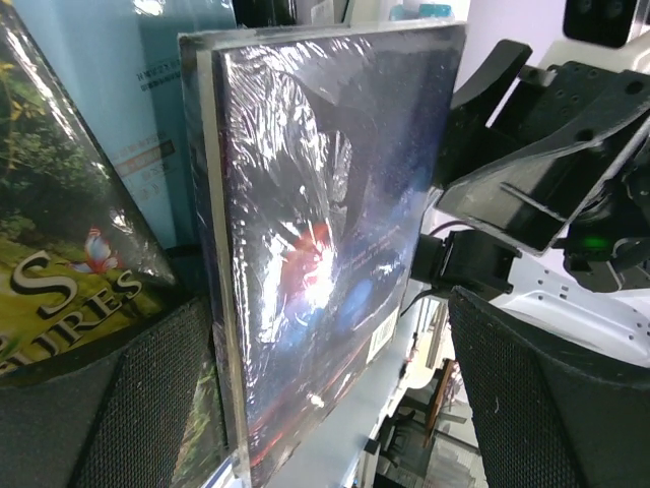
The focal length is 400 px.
Would the right arm have the shorter reach to the pale blue book located at [112, 50], if arms stood at the photo's left and right edges? no
If the gripper must move toward the pale blue book located at [112, 50], should it shift right or left in this view? left
